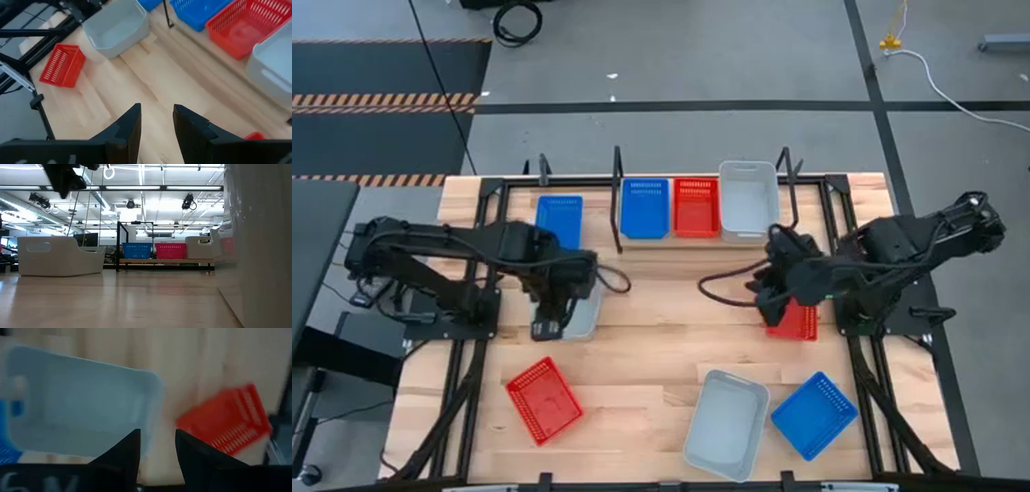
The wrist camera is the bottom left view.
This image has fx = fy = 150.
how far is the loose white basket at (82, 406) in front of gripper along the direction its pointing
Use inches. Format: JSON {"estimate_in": 6.0}
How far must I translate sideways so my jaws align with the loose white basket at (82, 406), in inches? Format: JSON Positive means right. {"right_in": -4.9}
